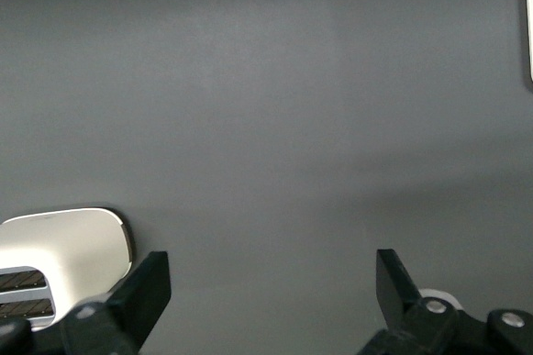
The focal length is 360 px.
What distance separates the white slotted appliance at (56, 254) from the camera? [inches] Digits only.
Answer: 18.1
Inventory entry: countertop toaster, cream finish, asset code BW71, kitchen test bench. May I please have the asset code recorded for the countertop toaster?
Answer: BW71
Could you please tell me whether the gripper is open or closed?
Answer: It is open.
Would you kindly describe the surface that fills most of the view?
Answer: A plain, smooth grey surface.
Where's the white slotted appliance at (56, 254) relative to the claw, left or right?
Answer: left
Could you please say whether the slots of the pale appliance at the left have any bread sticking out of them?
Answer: No, none is sticking out.
